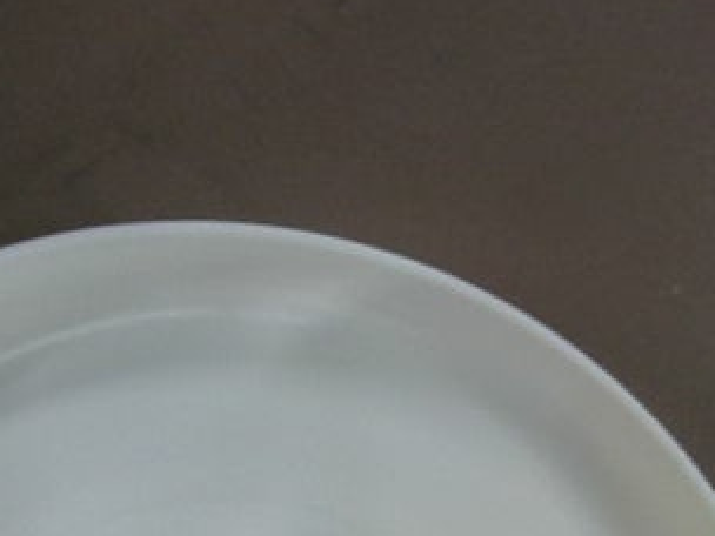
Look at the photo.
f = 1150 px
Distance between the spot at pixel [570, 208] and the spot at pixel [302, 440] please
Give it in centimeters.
6.2 cm
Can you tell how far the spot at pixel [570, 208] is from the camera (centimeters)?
20.4 cm
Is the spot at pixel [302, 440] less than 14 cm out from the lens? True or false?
false
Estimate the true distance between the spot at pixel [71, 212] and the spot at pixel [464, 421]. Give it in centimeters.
7.7 cm
